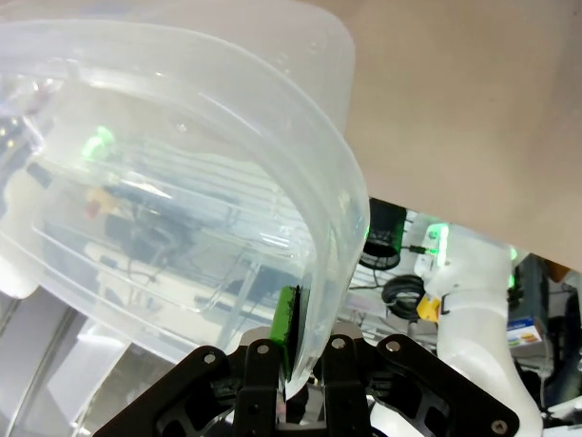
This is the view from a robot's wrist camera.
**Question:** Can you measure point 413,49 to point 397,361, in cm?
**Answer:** around 24.5 cm

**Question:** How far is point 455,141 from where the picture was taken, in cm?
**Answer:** around 29.9 cm

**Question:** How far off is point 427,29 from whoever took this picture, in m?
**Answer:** around 0.230 m

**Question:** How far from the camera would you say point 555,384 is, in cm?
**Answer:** around 137.5 cm

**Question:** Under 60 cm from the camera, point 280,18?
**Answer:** yes

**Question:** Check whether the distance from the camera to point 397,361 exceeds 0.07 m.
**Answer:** yes

